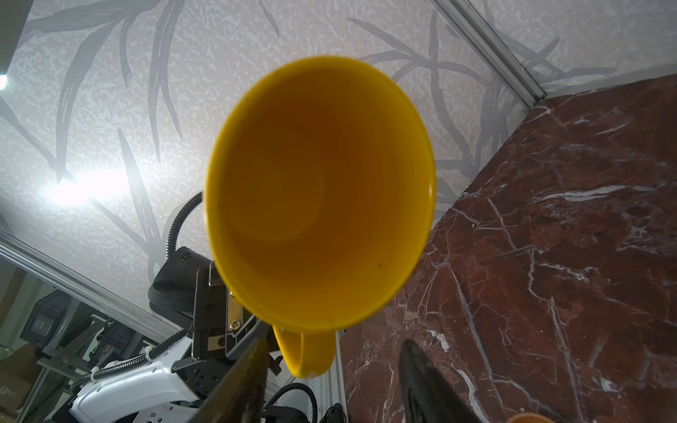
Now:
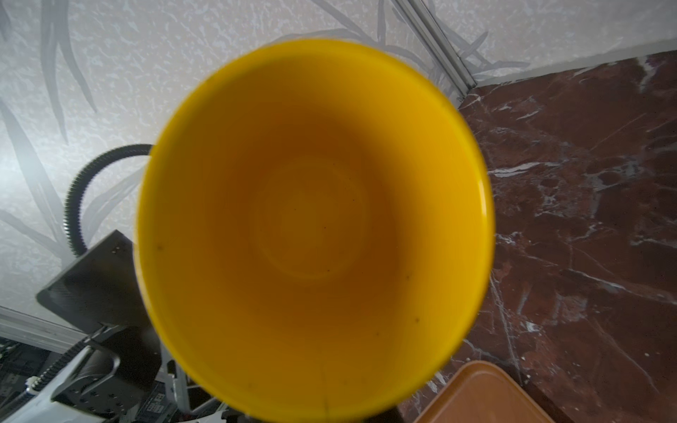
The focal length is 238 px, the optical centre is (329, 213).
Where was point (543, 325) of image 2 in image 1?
[624, 385]
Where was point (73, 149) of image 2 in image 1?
[163, 167]
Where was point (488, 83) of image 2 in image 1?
[561, 93]
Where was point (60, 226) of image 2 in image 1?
[150, 229]
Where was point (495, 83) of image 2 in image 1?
[570, 93]
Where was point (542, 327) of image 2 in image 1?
[623, 388]
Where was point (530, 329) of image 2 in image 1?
[606, 387]
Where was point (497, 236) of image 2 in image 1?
[565, 269]
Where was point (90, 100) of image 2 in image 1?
[178, 128]
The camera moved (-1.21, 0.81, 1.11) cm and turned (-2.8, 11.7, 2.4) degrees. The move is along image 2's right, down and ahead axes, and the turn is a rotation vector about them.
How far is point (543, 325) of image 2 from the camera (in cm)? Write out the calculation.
Same point in image 1: (624, 385)
Lens distortion: small, but non-square pixels can throw off triangulation
Estimated depth ~ 25.7 cm
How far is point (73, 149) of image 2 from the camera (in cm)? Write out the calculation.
Same point in image 1: (163, 167)
Lens distortion: small
Without the rotation = (163, 167) rotated by (2.8, -11.7, -2.4) degrees = (72, 154)
Disparity in y = 154 - 149 = 5 px, too small to triangulate
Estimated depth ~ 45.9 cm
